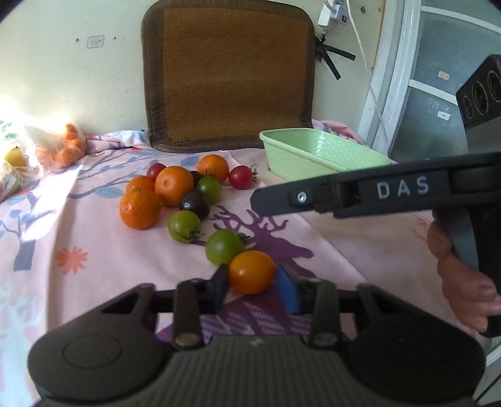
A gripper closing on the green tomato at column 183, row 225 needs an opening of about 1.0 in.
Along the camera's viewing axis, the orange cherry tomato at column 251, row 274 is 5.5 in out.
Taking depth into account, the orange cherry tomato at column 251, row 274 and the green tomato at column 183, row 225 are 2.8 in apart.
